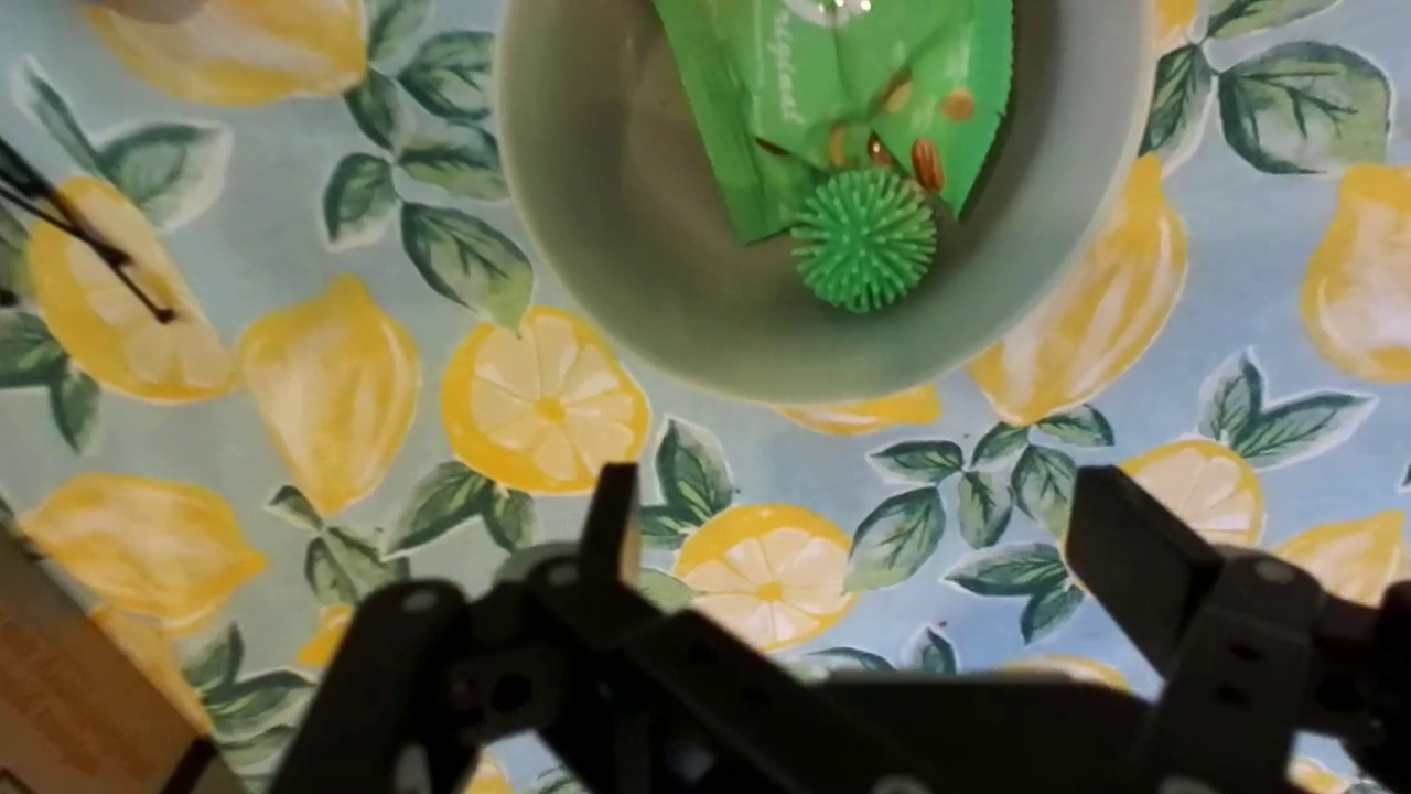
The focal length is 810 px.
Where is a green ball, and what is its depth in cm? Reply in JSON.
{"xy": [864, 224], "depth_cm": 21.0}
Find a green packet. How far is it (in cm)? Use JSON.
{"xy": [844, 84], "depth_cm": 20.1}
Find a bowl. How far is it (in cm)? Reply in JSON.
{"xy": [702, 301], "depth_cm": 23.4}
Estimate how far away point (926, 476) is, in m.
0.299
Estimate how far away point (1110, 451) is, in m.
0.293
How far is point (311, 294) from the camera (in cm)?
25.2
